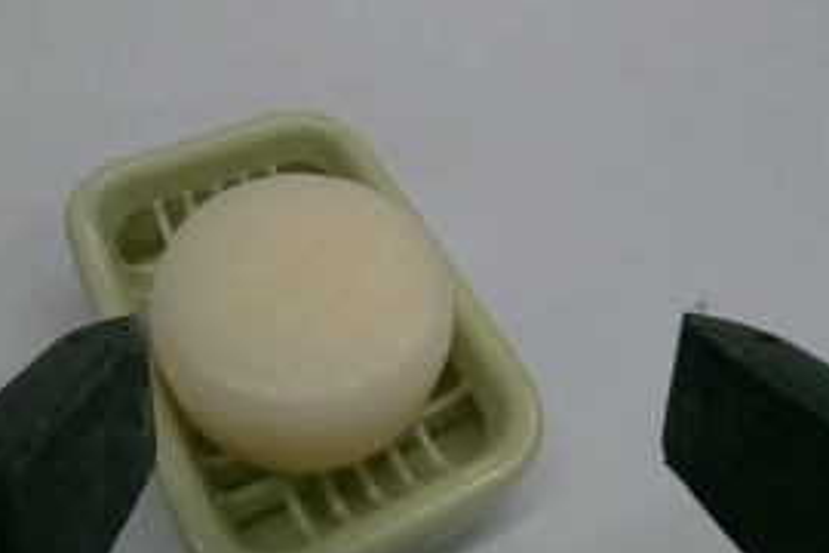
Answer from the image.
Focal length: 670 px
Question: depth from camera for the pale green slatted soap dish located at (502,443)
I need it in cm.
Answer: 14.6

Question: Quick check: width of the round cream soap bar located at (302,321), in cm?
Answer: 6.5

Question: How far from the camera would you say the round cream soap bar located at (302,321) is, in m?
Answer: 0.134

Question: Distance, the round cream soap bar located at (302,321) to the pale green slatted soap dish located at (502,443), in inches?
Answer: 2.1

